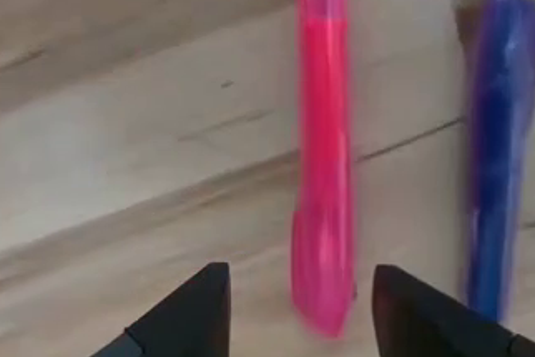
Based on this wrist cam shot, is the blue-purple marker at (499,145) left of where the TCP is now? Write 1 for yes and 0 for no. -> 0
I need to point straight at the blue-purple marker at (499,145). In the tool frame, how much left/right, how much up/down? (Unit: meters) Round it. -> You'd move 0.04 meters to the right and 0.03 meters up.
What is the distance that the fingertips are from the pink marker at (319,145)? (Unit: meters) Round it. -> About 0.03 meters from the pink marker at (319,145).
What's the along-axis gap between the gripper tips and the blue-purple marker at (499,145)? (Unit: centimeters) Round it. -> The blue-purple marker at (499,145) is 2 centimeters ahead.
